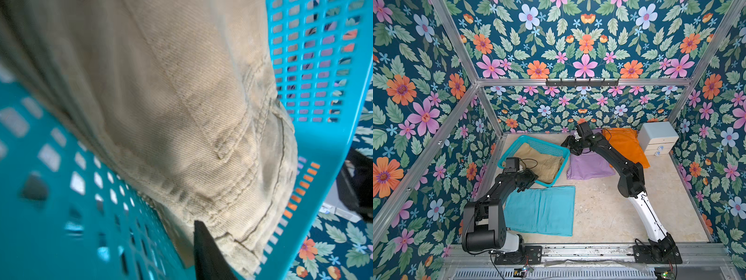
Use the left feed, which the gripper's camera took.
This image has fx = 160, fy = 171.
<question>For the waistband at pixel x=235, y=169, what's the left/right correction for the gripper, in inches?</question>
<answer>Right by 1.8 inches.</answer>
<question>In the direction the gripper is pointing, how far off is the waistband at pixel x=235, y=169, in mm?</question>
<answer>~35 millimetres.</answer>
